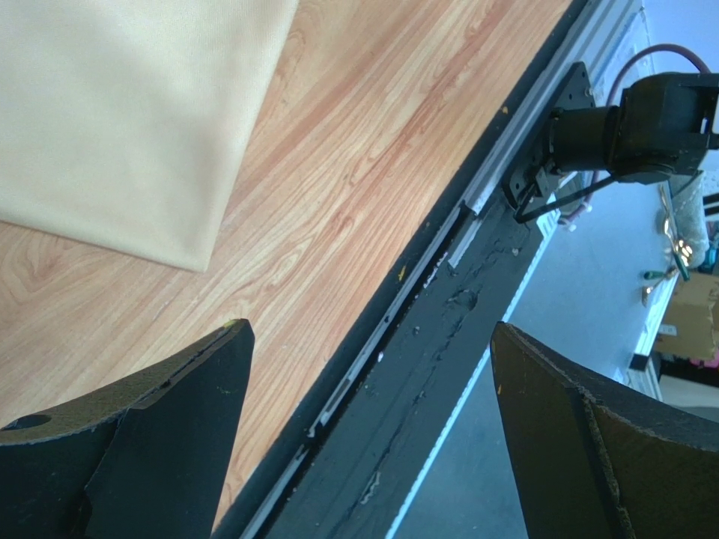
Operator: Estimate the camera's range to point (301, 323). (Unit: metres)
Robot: 0.323
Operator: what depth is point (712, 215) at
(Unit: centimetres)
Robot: 153.5
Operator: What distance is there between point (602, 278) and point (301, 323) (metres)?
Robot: 0.501
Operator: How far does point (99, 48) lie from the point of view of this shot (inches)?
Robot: 8.8
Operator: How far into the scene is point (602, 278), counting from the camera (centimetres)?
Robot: 65.7
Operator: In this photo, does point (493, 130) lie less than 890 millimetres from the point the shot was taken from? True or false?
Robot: true
